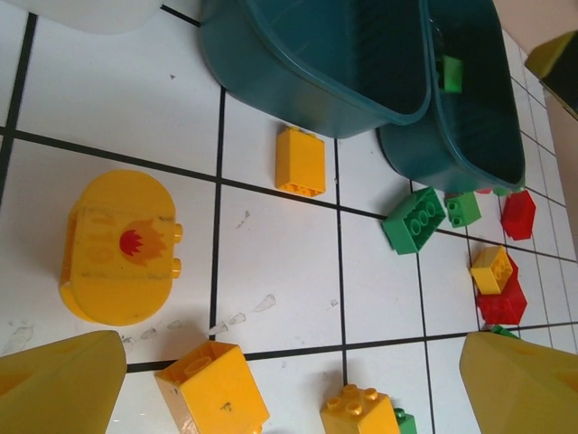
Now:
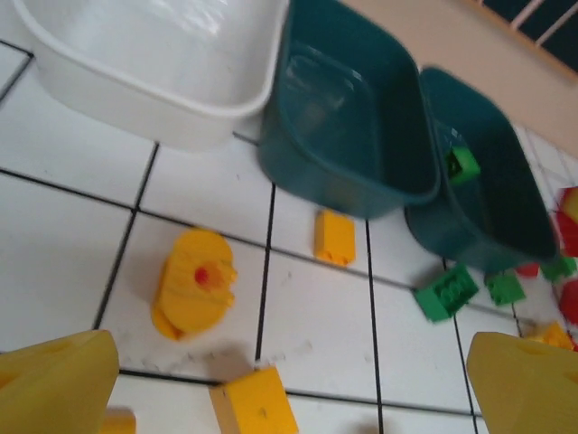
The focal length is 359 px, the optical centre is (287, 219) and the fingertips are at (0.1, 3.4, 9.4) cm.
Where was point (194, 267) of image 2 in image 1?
[118, 232]
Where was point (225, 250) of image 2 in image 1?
[162, 199]
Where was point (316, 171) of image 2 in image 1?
[285, 75]
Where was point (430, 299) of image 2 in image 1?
[399, 230]
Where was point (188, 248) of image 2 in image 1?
[105, 202]
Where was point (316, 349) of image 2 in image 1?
[280, 302]
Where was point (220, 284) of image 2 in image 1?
[161, 251]
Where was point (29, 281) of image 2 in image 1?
out of view
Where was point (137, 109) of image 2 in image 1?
out of view
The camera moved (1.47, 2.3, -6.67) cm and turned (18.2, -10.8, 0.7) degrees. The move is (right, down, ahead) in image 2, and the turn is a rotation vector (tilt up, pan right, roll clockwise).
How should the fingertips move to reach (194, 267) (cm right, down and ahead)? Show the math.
Match in image 1: (118, 232)
Lens distortion: small
Corrected for the turn = (118, 232) rotated by (-18.2, 10.8, -0.7) degrees = (188, 349)
Disparity in y = 349 - 267 = 82 px
Pixels from centre = 349 - 219 = 130 px
Depth = (focal length * move down - pixels from centre * move ahead) / disparity = (359 * 2.3 - 130 * (-6.67)) / 82 = (825.7 - (-867.1)) / 82 = 1692.8 / 82 = 20.6 cm
Right of the camera = (x - centre x) * depth / focal length = (194 - 287) * 20.6 / 359 = -5.3 cm
Down from the camera = (y - centre y) * depth / focal length = (267 - 219) * 20.6 / 359 = 2.8 cm
Offset = (right, down, depth) - fingertips = (-5.3, 2.8, 20.6) - (0.1, 3.4, 9.4) = (-5.4, -0.6, 11.2) cm
Between the fingers? no
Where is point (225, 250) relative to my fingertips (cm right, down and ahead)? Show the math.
Match in image 1: (162, 199)
Lens distortion: small
Corrected for the turn = (162, 199) rotated by (-18.2, 10.8, -0.7) degrees = (232, 315)
Disparity in y = 315 - 250 = 65 px
Pixels from centre = 315 - 219 = 96 px
Depth = (focal length * move down - pixels from centre * move ahead) / disparity = (359 * 2.3 - 96 * (-6.67)) / 65 = (825.7 - (-640.32)) / 65 = 1466.02 / 65 = 22.6 cm
Right of the camera = (x - centre x) * depth / focal length = (225 - 287) * 22.6 / 359 = -3.9 cm
Down from the camera = (y - centre y) * depth / focal length = (250 - 219) * 22.6 / 359 = 2.0 cm
Offset = (right, down, depth) - fingertips = (-3.9, 2.0, 22.6) - (0.1, 3.4, 9.4) = (-4.0, -1.4, 13.2) cm
Between the fingers? no
